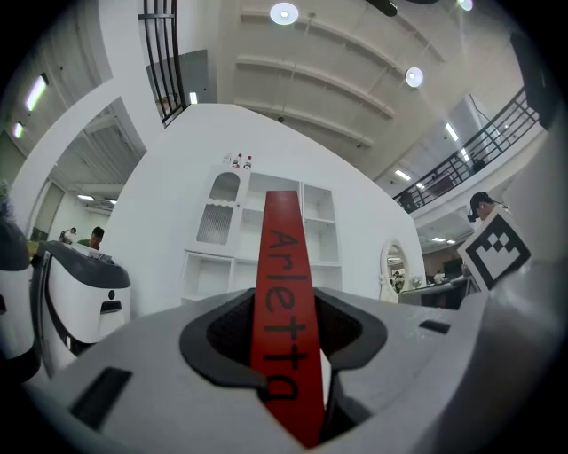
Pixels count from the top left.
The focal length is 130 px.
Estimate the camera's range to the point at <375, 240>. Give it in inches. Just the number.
54.1

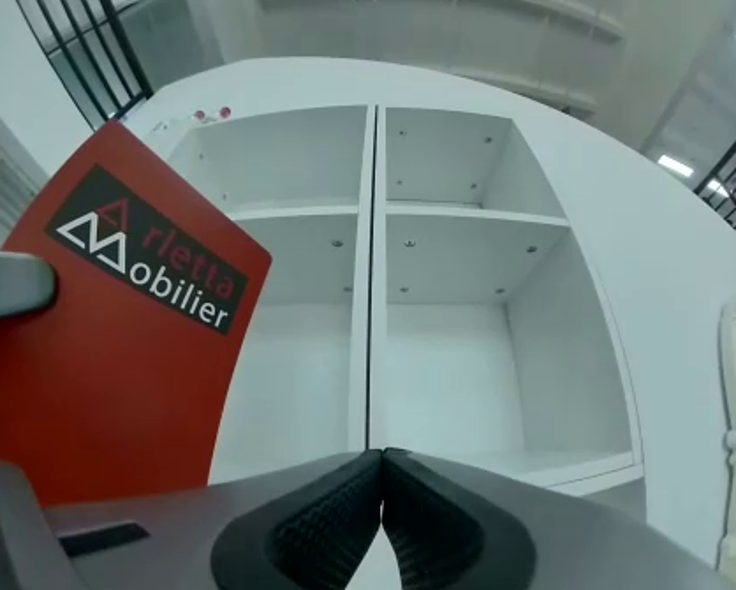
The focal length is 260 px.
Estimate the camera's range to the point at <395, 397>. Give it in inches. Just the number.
17.9

